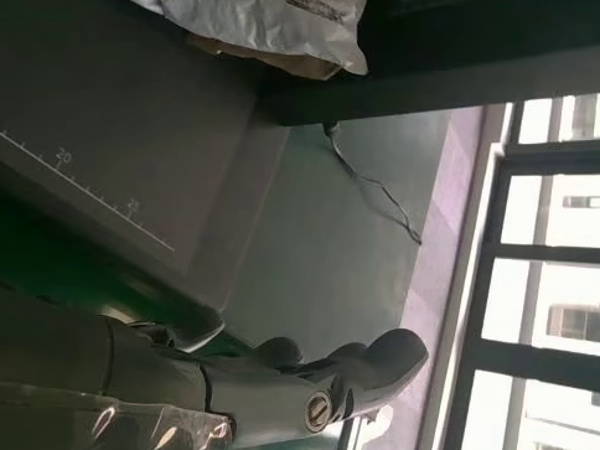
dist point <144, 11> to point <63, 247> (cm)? Approx. 16.2 cm.
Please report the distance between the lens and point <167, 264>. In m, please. Approx. 0.391 m.
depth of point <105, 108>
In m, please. Approx. 0.338 m.
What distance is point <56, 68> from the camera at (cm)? Approx. 30.8 cm.
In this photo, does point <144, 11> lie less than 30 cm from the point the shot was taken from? No.
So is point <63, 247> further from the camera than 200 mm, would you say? Yes.
